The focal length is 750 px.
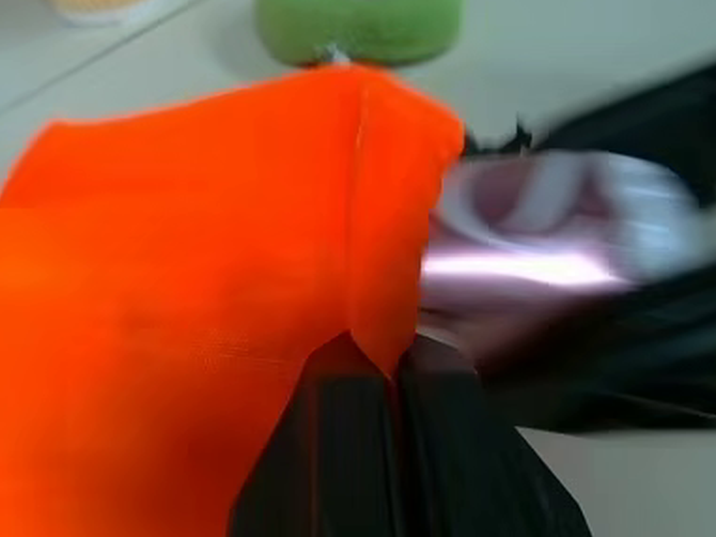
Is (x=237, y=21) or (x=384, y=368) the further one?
(x=237, y=21)

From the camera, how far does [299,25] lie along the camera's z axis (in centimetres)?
25.2

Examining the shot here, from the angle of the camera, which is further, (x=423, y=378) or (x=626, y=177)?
(x=626, y=177)

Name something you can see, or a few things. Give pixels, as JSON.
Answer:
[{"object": "orange pouch", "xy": [85, 432]}]

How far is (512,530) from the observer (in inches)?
2.42

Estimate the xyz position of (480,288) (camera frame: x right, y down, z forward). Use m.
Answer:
(0.016, 0.003, 0.098)

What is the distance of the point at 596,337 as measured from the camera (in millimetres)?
92

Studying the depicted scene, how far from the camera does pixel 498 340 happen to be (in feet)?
0.325

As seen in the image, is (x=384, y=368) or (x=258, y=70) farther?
(x=258, y=70)

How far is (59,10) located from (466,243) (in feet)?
0.887

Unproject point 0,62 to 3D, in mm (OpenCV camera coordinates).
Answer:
(-144, -83, 293)

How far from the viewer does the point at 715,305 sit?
0.089m

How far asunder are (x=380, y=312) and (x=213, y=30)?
0.739 ft

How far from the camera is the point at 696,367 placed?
0.289ft

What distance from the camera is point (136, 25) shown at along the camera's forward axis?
0.301m

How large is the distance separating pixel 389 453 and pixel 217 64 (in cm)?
22.9

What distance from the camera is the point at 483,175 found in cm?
10.5

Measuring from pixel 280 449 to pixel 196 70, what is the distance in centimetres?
22.7
